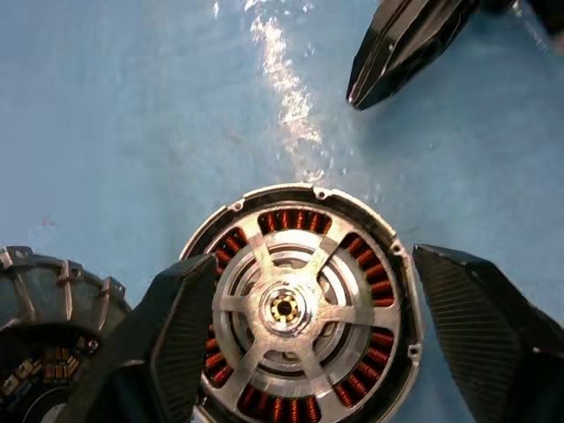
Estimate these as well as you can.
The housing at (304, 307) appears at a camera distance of 12.1 cm.
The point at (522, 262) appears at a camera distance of 13.9 cm.
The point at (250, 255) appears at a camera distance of 12.9 cm.
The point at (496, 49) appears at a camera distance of 16.2 cm.
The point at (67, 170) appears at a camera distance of 19.4 cm.
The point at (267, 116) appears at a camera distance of 17.8 cm.
